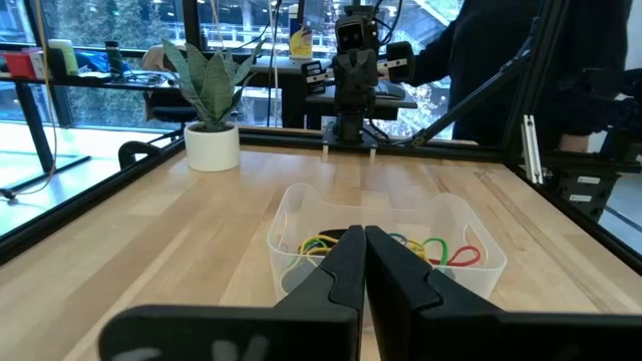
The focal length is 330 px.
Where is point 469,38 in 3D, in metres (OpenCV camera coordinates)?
(0.380, -0.380, 0.840)

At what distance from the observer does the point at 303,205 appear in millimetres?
387

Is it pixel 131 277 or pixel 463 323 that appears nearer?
pixel 463 323

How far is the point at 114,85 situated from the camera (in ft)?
5.88

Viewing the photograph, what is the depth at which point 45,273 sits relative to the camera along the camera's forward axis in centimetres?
32.7

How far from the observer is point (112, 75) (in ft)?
6.37

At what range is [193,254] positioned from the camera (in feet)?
1.22

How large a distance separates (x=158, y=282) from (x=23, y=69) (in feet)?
7.16

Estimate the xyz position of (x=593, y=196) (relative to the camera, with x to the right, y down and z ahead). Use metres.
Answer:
(0.612, 0.026, 0.730)

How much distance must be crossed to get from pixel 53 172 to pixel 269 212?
2797 millimetres

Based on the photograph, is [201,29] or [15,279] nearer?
[15,279]

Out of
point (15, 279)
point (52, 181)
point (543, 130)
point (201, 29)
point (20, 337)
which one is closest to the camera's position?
point (20, 337)

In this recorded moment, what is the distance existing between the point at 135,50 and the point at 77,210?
263.3cm

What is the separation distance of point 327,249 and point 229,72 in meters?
0.36

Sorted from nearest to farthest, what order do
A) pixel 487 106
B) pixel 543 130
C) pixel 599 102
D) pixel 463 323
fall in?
1. pixel 463 323
2. pixel 599 102
3. pixel 543 130
4. pixel 487 106

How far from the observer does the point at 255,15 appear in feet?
8.90

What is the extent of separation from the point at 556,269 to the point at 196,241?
0.43 meters

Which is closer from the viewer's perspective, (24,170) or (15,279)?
(15,279)

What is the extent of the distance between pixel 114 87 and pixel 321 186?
178.0cm

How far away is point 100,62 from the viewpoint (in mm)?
2007

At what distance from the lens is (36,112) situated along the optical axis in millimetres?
2257

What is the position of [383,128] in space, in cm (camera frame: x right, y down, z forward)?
(17.2, -16.0, 93.8)

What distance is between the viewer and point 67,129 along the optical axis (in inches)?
137.82
